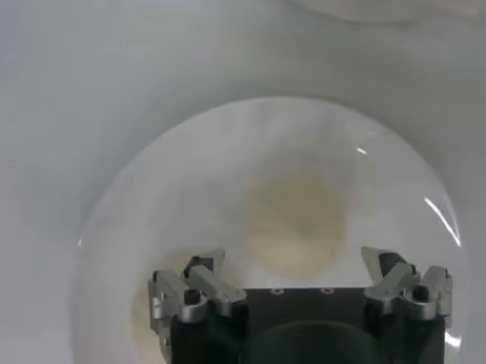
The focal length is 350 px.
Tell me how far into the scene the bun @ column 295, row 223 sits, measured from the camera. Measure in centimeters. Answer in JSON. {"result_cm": 28.1}
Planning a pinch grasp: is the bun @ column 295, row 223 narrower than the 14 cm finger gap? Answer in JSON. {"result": true}
